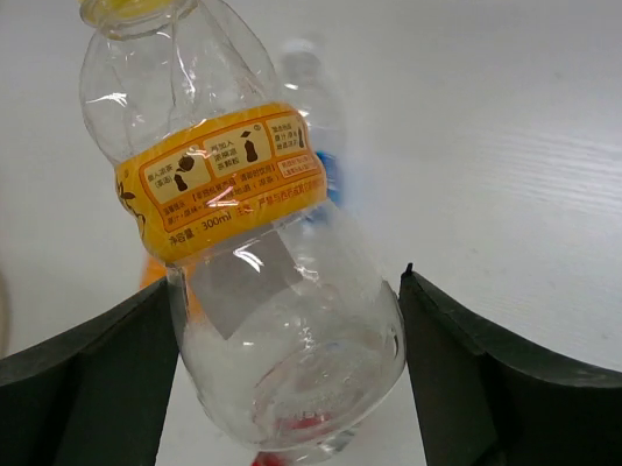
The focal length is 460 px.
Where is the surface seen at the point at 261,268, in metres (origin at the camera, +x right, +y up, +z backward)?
(-0.012, -0.009, -0.111)

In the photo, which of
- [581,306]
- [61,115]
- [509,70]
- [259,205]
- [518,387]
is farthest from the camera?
[61,115]

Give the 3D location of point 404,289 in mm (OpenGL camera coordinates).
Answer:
(29, -17, -141)

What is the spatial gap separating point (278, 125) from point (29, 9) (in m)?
0.65

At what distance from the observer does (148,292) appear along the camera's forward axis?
0.12 meters

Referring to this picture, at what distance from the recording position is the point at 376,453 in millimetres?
364

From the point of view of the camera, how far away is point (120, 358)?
3.87 inches

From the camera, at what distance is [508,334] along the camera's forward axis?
91mm

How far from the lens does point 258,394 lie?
11.5cm

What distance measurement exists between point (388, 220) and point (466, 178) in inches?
2.69

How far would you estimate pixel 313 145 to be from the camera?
40.5 cm

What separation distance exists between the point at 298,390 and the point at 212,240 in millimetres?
43

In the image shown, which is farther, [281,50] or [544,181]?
[281,50]

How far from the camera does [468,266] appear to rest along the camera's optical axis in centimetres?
34.6

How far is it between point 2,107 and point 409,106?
0.54 meters

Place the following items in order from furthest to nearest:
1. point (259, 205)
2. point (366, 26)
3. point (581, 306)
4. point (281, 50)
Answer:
point (281, 50) > point (366, 26) > point (581, 306) > point (259, 205)

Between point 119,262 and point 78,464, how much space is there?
0.44 metres

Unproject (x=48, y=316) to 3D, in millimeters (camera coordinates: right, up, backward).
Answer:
(-303, -96, -527)

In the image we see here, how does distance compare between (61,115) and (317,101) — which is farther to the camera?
(61,115)

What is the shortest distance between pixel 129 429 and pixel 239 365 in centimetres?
2.8

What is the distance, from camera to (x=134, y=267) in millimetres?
480

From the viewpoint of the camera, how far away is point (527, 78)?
1.108 ft

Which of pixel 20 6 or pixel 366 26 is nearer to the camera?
pixel 366 26
